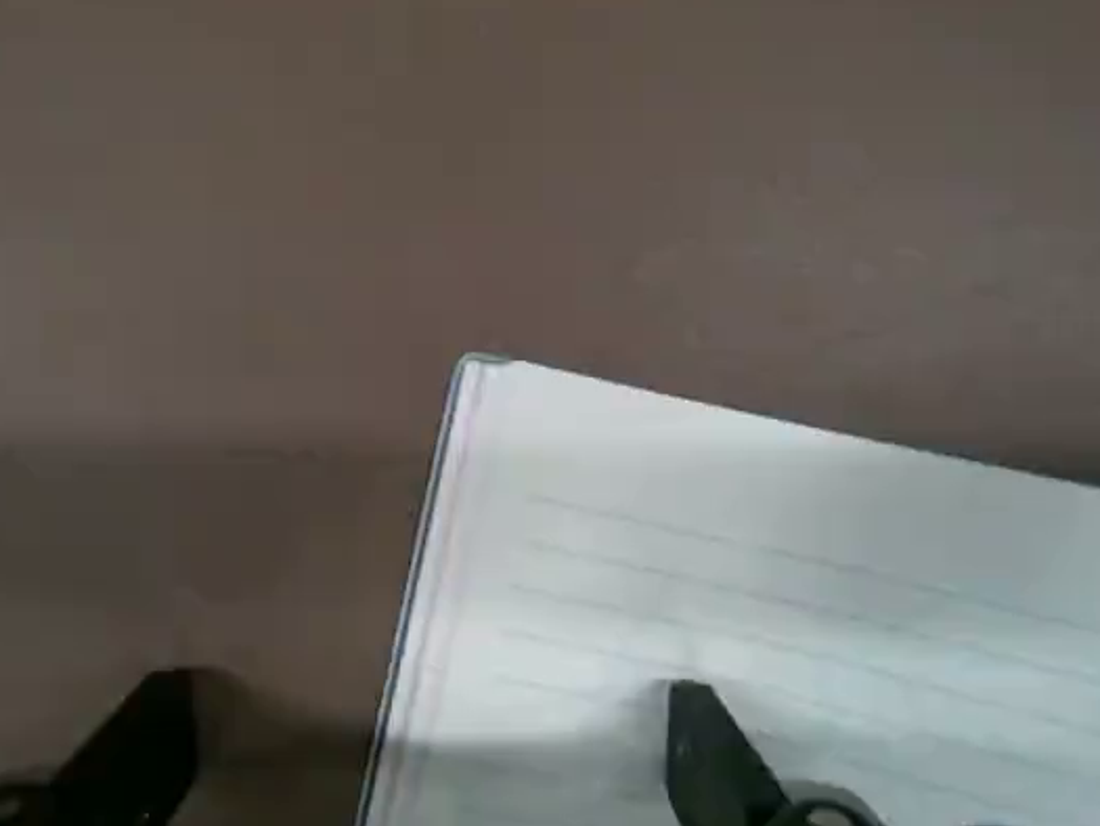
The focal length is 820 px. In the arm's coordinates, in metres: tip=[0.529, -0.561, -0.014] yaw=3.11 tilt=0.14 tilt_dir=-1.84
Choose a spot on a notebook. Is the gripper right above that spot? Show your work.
Notebook: pixel (916, 625)
Going straight down, the gripper lands at: (436, 686)
Offset right in the image ≈ 0.083 m
Offset up in the image ≈ 0.015 m
Image right, in the arm's axes = (cos(yaw), sin(yaw)) = (cos(3.11), sin(3.11)) = (-1.000, 0.032)
Image up, in the arm's axes = (-sin(yaw), cos(yaw)) = (-0.032, -1.000)
Move = offset right × image right + offset up × image up = 0.083 × (-1.000, 0.032) + 0.015 × (-0.032, -1.000) = (-0.083, -0.012) m
Target = tip + move = (0.529, -0.561) + (-0.083, -0.012) = (0.446, -0.573) m
Distance to move = √((-0.083)² + (-0.012)²) = 0.084 m
Lined up (within 0.02 m)? 0.084 ≥ 0.02, so no
